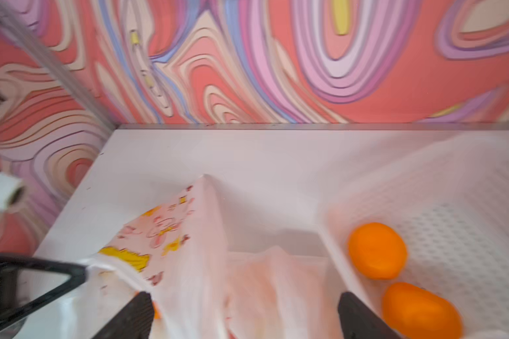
<question>Left or right: which way must the jaws travel to line up with the basket at (485,203)?</question>
<answer>right</answer>
<question>Please tell me the depth of the basket at (485,203) as seen from the camera.</question>
<answer>12.3 inches</answer>
